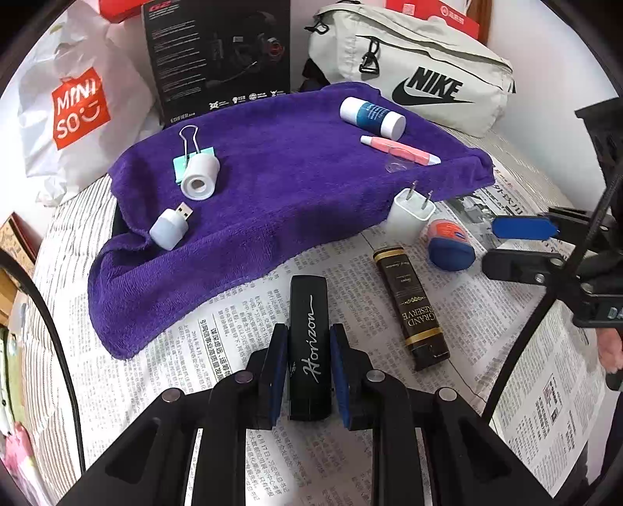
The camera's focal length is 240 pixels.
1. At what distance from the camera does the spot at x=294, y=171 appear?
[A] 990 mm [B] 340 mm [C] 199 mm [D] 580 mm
C
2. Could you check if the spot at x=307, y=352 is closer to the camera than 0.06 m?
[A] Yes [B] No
B
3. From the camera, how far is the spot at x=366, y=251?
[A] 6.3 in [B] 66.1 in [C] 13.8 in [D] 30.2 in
A
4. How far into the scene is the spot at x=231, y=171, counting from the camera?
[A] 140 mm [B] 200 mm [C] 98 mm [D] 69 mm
B
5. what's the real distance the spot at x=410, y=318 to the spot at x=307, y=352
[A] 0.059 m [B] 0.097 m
A
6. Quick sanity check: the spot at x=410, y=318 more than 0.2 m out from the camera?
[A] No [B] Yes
A
